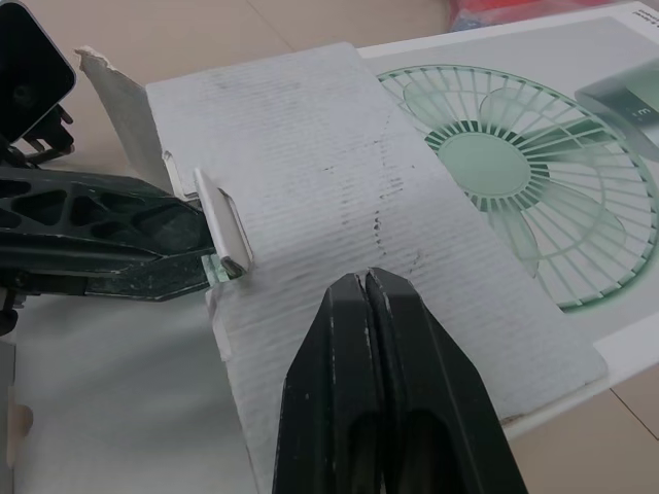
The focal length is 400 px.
[INFO] the surface at (509, 261) depth value (mm): 111
[INFO] viewer distance to the surface at (280, 253) (mm): 110
[INFO] distance from camera to the surface at (102, 215) (mm): 101
[INFO] true distance the surface at (222, 237) to the surface at (290, 314) (mm): 26
[INFO] the surface at (222, 237) depth (mm): 100
[INFO] range the surface at (615, 373) to the surface at (509, 261) (mm): 36
[INFO] camera range to the surface at (615, 373) (mm): 98
[INFO] the surface at (162, 270) camera distance (mm): 116
